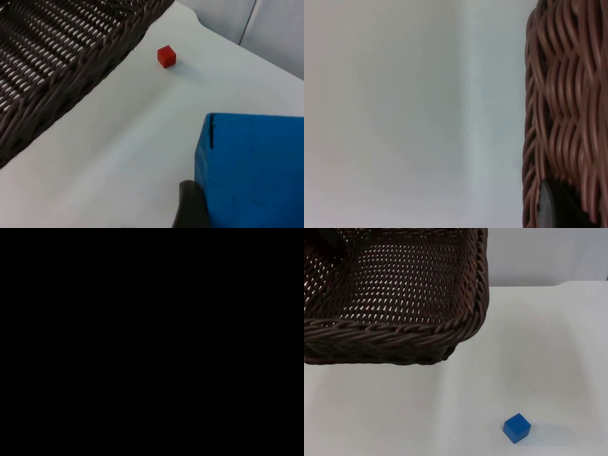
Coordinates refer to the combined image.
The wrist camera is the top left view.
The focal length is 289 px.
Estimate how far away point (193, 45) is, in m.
0.637
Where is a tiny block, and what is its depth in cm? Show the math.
Position in the image: (166, 56)
Endpoints: (162, 47), (171, 66)
Span in pixels = sqrt((171 - 162)^2 + (66 - 47)^2) = 21 px
True span: about 4.2 cm
Distance = focal length * true span / span in pixels = 289 * 4.2 / 21 = 57.8 cm
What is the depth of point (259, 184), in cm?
9.5
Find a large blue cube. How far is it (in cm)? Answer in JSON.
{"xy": [252, 166], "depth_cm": 9.8}
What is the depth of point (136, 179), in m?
0.480
